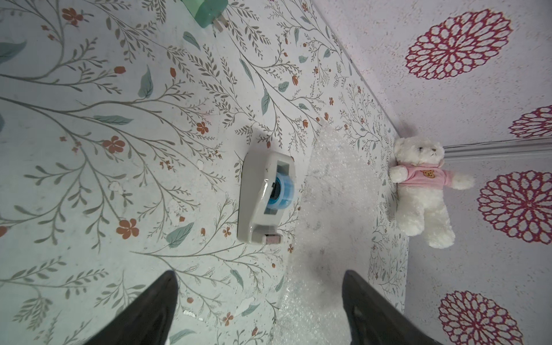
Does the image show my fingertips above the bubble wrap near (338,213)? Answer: No.
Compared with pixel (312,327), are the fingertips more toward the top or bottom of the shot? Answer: Top.
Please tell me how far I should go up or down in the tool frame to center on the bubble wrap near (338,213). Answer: Down 15.9 centimeters.
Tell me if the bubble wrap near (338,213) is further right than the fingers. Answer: Yes.
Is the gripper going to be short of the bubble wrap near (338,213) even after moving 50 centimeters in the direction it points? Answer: No.
